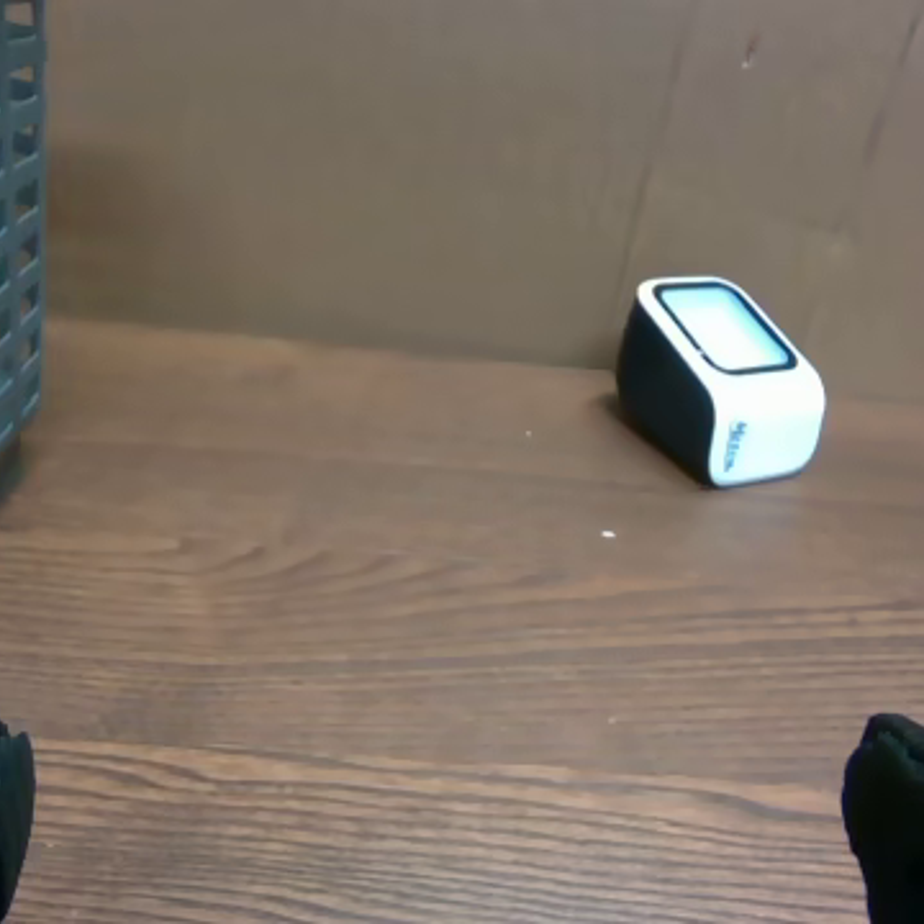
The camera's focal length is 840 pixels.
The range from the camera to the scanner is 19 in.
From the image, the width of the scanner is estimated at 6 in.
